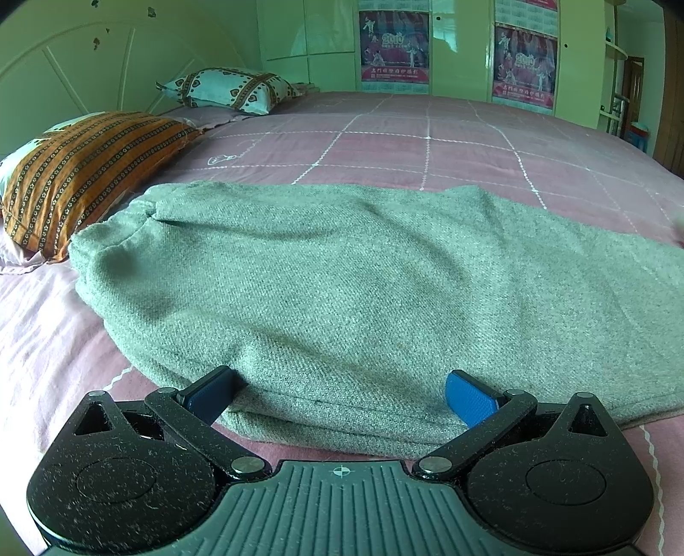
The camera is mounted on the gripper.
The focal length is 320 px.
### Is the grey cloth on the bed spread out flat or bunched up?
The grey cloth is bunched up in loose folds.

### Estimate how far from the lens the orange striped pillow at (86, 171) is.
approximately 29.0 centimeters

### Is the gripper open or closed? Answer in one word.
Open

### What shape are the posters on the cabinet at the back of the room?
Upright rectangles

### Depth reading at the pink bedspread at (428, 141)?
approximately 45.8 centimeters

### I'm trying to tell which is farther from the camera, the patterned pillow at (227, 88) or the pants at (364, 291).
the patterned pillow

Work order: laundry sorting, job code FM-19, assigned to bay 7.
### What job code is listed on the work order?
FM-19

